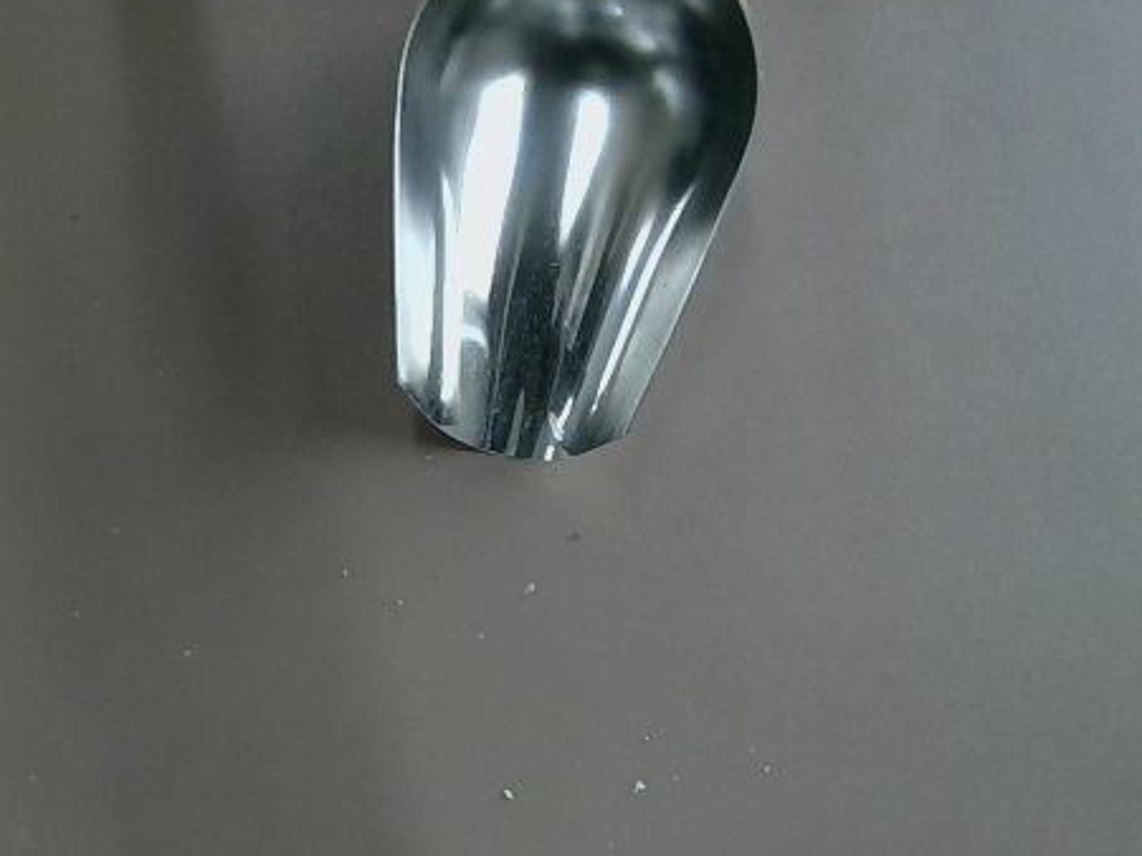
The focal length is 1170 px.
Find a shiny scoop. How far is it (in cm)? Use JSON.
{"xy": [568, 181], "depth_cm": 33.1}
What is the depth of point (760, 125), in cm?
35.2
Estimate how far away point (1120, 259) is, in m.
0.347
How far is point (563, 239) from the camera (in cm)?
33.1
